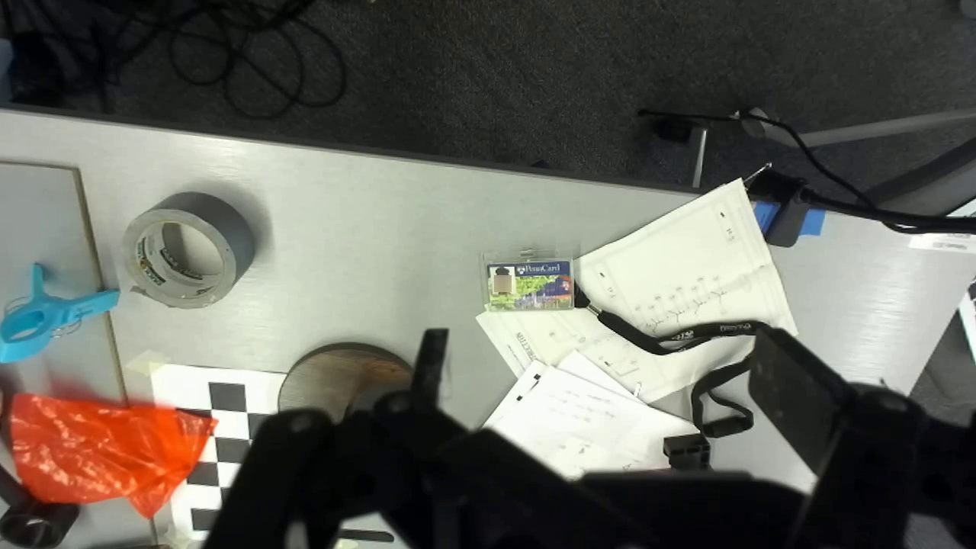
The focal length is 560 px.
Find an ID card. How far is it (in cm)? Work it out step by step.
Pixel: (534, 286)
Endpoints: (489, 287), (572, 284)
Span in pixels = √((572 - 489)² + (287 - 284)²) = 83 px
Physical span ≈ 8.6 cm
Depth = focal length × physical span / span in pixels = 560 × 8.6 / 83 = 58.0 cm
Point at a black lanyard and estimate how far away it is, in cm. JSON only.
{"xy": [723, 331], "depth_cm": 60.2}
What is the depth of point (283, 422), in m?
0.11
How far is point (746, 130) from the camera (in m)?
1.24
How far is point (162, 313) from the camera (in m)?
0.59
